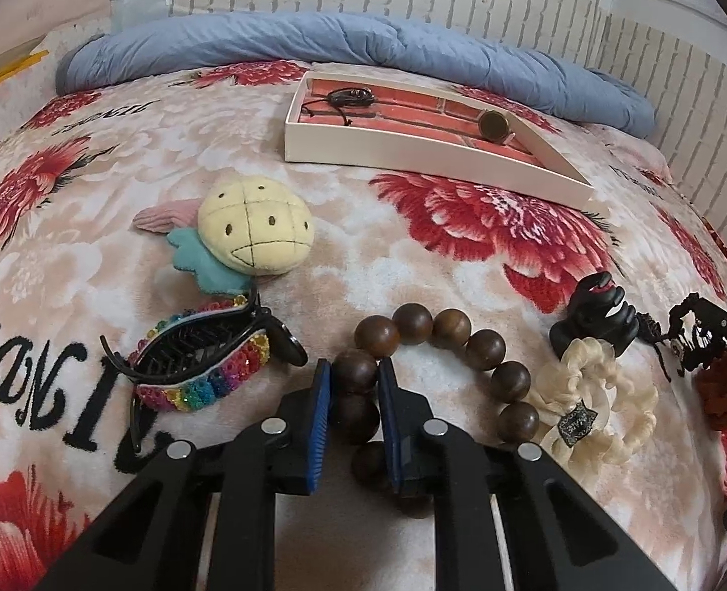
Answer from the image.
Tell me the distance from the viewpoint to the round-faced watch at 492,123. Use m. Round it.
0.34 m
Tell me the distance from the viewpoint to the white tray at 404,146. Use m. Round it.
0.23 m
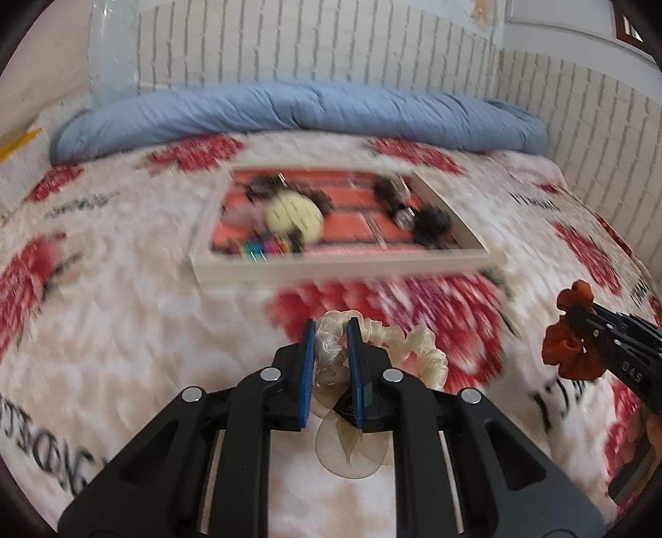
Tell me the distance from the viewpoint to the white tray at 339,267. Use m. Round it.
0.24 m
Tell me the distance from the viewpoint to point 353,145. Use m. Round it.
0.62 m
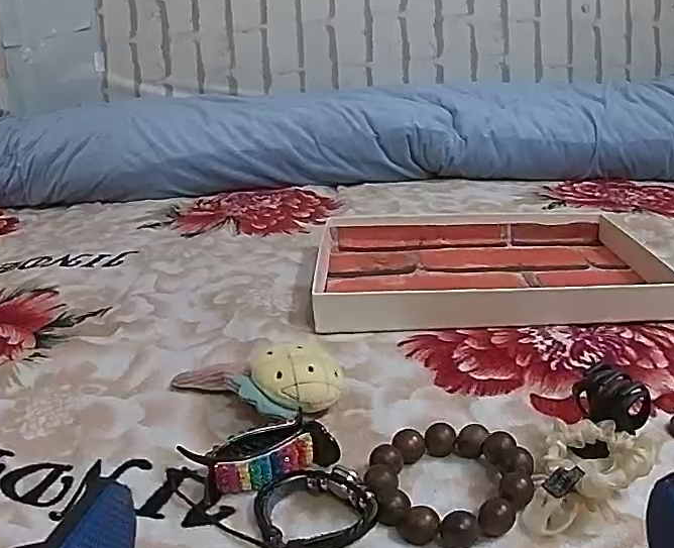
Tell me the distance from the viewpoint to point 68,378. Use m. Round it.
0.45 m
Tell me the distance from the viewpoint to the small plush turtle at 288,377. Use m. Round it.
0.38 m
